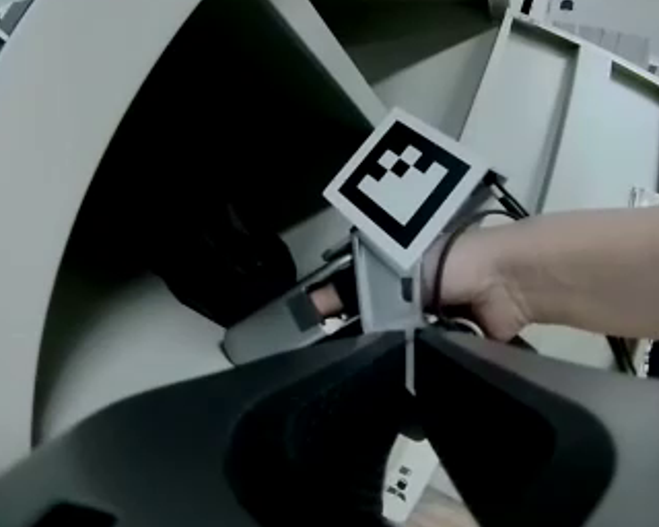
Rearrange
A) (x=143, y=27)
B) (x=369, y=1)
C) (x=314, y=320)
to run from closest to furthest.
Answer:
(x=143, y=27) < (x=314, y=320) < (x=369, y=1)

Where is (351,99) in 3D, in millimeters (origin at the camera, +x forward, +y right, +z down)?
(197, 11, -113)

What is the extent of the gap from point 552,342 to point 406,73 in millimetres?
337

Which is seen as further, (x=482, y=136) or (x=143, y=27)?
(x=482, y=136)

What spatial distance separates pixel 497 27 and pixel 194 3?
0.363 metres

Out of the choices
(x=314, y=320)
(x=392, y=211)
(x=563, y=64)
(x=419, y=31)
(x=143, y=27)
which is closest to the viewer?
(x=143, y=27)

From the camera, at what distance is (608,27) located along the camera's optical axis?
2.699 feet

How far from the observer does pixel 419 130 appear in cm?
14.6

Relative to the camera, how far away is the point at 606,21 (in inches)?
31.86

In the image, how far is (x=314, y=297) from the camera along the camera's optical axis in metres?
0.190

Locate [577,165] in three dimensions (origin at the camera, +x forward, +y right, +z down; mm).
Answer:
(228, 238, -85)

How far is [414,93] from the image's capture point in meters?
0.304

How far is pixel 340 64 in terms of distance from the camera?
0.567 feet

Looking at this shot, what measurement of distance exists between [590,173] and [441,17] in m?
0.270

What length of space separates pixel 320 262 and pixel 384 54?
27.2 centimetres

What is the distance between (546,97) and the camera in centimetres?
23.7

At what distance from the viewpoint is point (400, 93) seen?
1.027ft

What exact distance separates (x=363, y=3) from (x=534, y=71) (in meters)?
0.286

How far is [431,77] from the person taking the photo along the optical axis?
0.295 metres

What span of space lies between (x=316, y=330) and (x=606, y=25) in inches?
73.04

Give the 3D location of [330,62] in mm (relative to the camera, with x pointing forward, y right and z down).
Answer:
(167, -4, -122)

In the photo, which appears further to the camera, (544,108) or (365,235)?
(544,108)

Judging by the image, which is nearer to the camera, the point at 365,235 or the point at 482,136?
the point at 365,235
